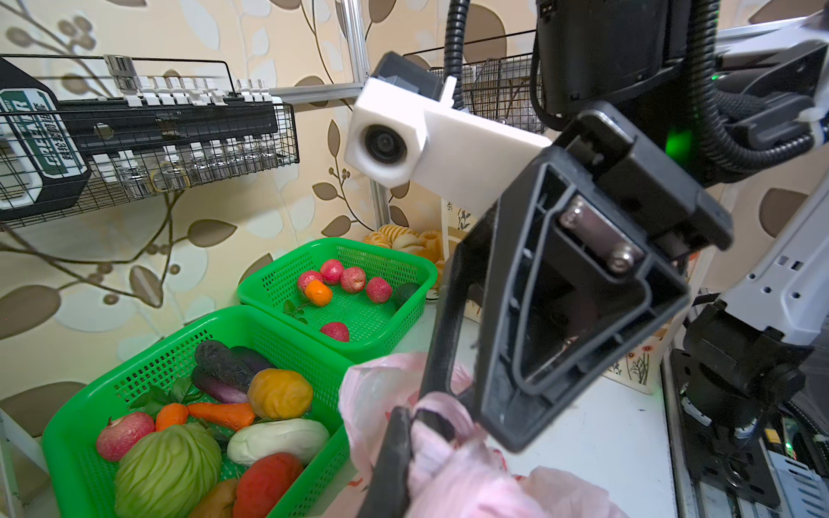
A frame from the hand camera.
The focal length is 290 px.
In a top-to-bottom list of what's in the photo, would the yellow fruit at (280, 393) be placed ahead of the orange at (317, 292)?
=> No
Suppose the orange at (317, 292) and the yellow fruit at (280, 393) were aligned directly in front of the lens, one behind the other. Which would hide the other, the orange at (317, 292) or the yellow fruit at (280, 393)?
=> The yellow fruit
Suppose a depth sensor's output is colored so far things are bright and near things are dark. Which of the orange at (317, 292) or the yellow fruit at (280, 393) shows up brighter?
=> The orange
